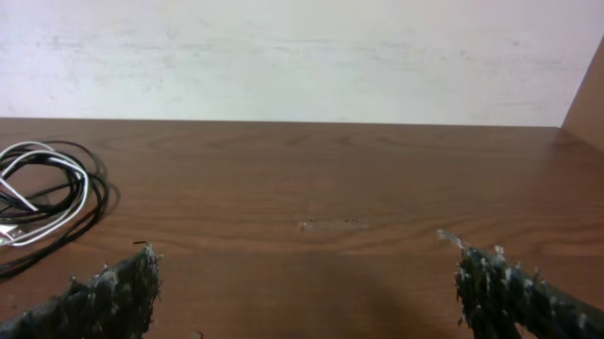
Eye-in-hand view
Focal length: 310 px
**Report the depth value at the spot at (387,100). Measure in cm. Round it. Number only.**
60

**Report the depth value at the spot at (104,15). Measure in cm. Round it. Number only.**
52

**Report the depth value at the spot at (521,119). Measure in cm. Round it. Number only.**
62

**Report the depth value at the spot at (525,92). Measure in cm. Round it. Number only.**
60

**Report the depth value at the spot at (379,197). Measure in cm. Round it. Number only.**
41

**Report the depth value at the spot at (529,232). Measure in cm. Round it. Number only.**
36

**How much distance separates the camera from the spot at (298,253) in cm? Round it. Number only.**
32

